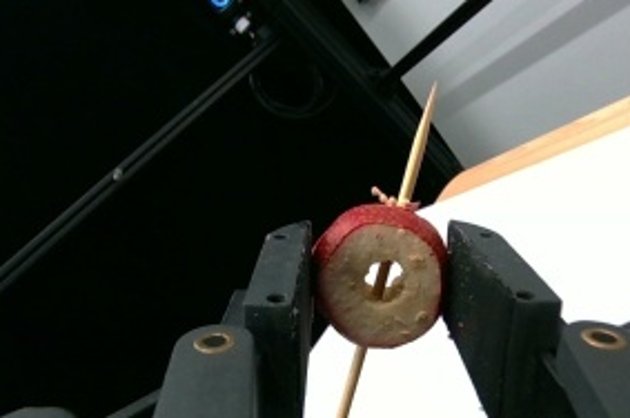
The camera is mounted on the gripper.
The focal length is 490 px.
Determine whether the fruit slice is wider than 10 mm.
Yes

